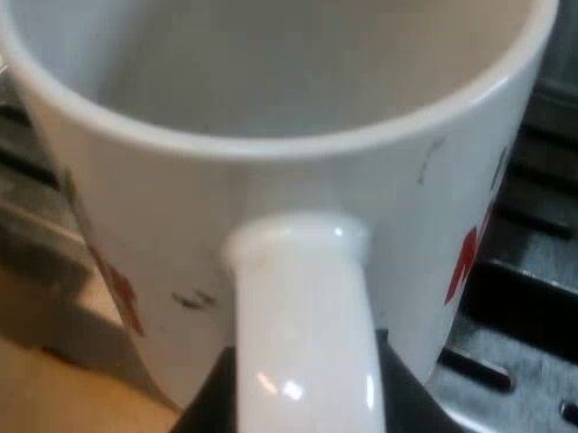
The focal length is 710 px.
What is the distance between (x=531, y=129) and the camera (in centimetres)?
22.1

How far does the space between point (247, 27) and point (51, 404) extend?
0.454 feet

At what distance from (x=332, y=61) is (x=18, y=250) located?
10.4 centimetres

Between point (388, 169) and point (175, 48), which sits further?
point (175, 48)

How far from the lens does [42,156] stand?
8.75 inches

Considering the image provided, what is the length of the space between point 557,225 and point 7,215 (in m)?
0.156

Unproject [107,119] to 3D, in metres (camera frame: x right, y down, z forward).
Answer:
(-0.024, -0.013, 0.096)

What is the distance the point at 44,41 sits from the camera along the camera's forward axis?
129 mm

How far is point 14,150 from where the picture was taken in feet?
0.737

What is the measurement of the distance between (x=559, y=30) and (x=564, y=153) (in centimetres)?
3.8

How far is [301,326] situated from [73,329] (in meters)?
0.133

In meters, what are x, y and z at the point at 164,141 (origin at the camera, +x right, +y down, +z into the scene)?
(-0.016, -0.010, 0.092)

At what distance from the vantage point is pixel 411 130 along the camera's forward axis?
0.305ft

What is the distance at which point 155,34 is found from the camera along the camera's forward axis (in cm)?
15.7

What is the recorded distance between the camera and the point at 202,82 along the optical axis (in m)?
0.169

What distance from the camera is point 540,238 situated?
19.3 cm

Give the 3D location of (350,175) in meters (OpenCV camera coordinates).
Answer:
(0.008, -0.006, 0.095)

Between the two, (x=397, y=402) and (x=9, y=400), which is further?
(x=9, y=400)

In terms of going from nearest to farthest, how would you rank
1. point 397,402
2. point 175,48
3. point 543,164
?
point 397,402 → point 175,48 → point 543,164

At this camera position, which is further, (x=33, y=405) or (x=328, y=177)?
(x=33, y=405)

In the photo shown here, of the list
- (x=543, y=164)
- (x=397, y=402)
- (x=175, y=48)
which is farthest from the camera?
(x=543, y=164)

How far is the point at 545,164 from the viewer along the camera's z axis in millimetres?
210

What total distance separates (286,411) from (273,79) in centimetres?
10.7
